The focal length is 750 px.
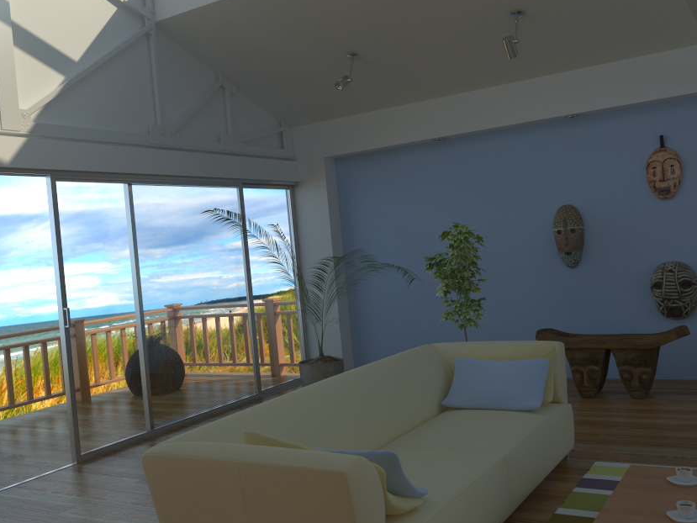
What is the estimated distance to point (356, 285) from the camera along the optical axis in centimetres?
747

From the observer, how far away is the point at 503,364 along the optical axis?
4.13m

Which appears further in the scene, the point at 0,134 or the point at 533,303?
the point at 533,303

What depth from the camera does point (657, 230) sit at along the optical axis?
6.00m

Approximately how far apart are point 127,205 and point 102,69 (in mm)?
1033

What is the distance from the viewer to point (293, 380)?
734cm

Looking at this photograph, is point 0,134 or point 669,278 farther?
point 669,278

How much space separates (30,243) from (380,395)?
901cm

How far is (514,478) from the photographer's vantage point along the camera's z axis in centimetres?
328

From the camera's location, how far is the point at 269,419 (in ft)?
10.1

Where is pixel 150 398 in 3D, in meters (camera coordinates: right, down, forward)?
(-1.51, 1.04, 5.68)

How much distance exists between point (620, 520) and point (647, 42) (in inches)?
160

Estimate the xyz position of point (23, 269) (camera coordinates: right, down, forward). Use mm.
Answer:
(-4892, 120, 11119)

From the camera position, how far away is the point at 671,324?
600 cm

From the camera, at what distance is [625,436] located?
4.53 meters

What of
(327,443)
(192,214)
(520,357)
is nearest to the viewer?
(327,443)

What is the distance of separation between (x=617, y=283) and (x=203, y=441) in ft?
14.5

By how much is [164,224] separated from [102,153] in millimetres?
816

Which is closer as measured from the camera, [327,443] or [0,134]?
[327,443]

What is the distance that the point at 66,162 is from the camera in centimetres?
507

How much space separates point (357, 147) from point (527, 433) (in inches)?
162

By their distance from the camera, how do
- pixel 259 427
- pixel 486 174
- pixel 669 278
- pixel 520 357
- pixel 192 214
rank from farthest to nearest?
pixel 486 174 > pixel 192 214 > pixel 669 278 > pixel 520 357 > pixel 259 427

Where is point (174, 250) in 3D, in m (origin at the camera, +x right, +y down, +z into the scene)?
(-1.41, -0.09, 6.00)
